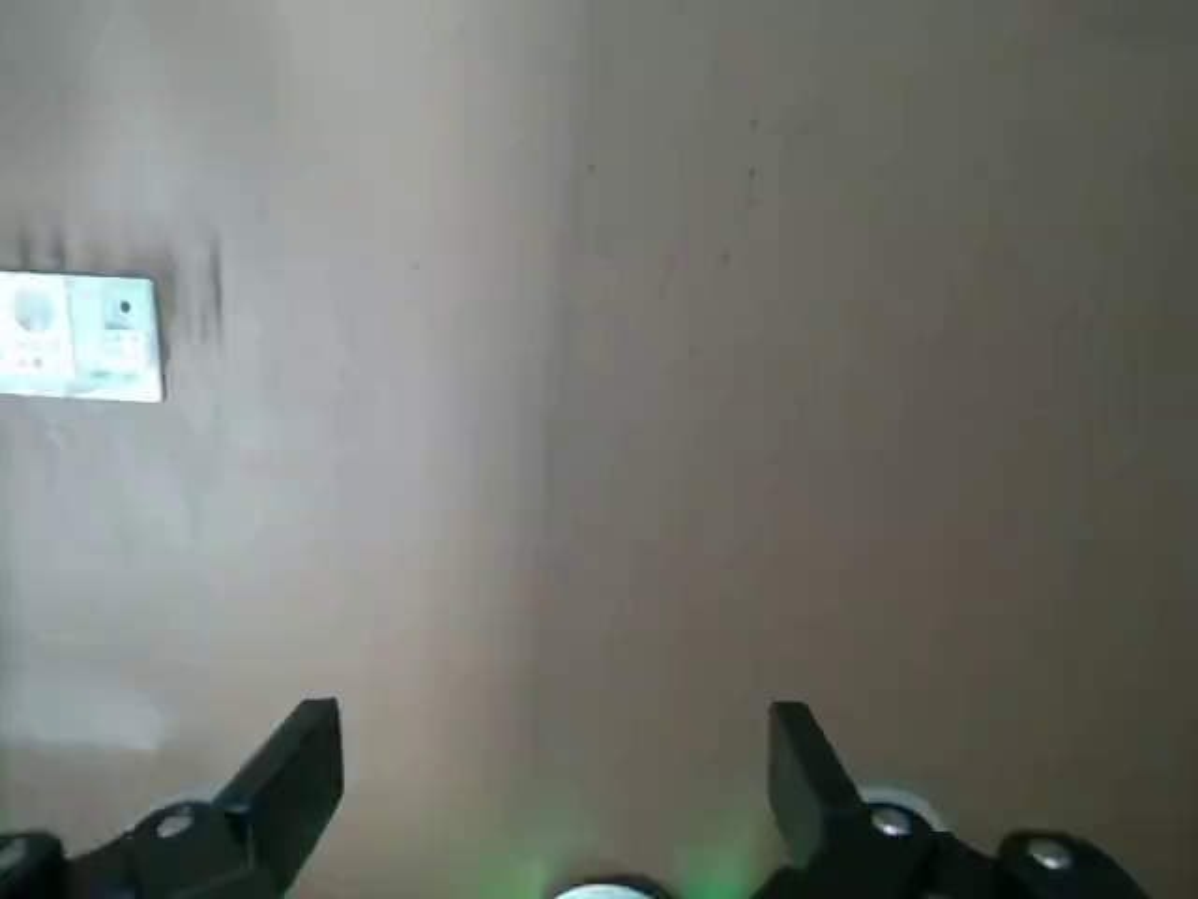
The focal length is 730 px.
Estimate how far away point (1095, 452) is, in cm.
56.0
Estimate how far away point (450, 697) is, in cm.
64.4
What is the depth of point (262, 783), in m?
0.107
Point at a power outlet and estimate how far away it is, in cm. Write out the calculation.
Position in the image: (81, 338)
Edges: (82, 274), (82, 399)
Size in the image = 399 - 274 = 125 px
Real size ≈ 10.3 cm
Depth = focal length × real size / size in the image = 730 × 10.3 / 125 = 60.2 cm
